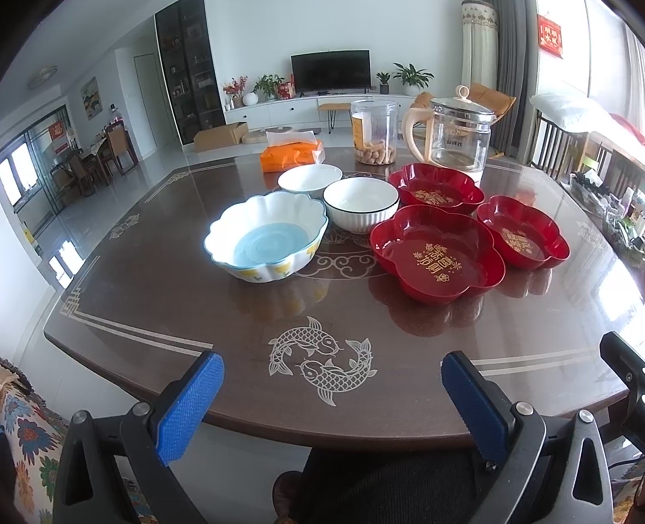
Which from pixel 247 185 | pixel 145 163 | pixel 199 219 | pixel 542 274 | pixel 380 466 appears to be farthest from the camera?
pixel 145 163

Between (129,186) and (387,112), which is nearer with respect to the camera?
(387,112)

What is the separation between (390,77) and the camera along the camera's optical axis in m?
2.258

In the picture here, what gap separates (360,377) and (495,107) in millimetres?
2408

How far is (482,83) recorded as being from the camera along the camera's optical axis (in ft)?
5.833

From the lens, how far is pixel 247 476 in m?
0.593

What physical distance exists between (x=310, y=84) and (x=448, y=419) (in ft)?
10.384

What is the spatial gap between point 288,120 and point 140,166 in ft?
8.592

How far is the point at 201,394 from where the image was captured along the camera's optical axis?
82 millimetres

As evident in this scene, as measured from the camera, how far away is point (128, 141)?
3.055 metres

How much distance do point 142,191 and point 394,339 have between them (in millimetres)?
3088

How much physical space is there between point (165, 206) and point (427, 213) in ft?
2.014

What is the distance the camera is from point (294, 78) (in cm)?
242.3

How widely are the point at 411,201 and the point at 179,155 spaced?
368.2cm

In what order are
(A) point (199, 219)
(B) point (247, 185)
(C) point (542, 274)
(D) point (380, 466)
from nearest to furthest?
1. (D) point (380, 466)
2. (C) point (542, 274)
3. (A) point (199, 219)
4. (B) point (247, 185)

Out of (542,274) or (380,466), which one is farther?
(542,274)

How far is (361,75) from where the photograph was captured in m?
2.309

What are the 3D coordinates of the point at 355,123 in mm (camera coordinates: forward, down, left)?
(537, -323, -74)

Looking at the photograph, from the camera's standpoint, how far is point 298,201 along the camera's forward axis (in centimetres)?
40.3

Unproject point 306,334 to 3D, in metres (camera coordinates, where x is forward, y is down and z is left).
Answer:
(0.278, 0.080, 0.018)

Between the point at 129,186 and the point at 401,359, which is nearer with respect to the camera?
the point at 401,359

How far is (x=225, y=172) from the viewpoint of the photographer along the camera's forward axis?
676 millimetres

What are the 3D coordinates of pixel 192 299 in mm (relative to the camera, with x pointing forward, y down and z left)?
(332, 51, 185)
